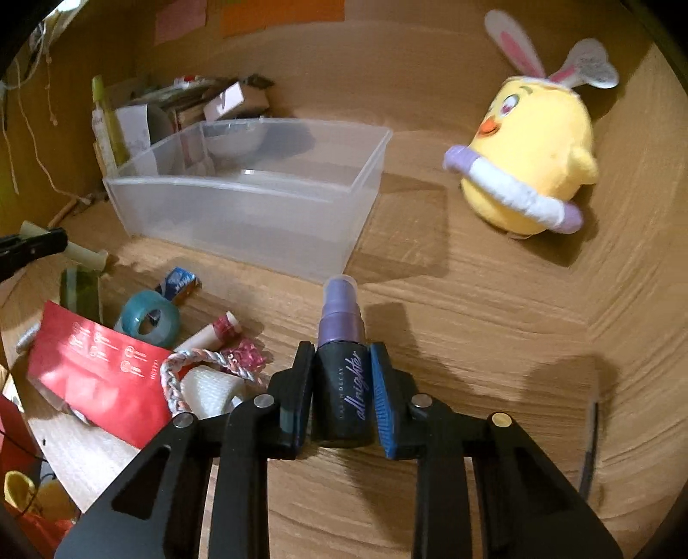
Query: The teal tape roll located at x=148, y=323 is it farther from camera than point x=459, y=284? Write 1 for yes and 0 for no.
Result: 0
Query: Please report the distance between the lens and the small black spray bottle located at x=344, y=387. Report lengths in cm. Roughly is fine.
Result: About 10 centimeters
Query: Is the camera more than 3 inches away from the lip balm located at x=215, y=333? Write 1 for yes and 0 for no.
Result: 1
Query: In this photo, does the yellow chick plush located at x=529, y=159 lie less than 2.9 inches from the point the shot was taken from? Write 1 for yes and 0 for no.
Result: 0
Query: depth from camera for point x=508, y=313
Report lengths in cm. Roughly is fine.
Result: About 18 centimeters
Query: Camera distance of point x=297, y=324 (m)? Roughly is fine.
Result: About 0.17 meters
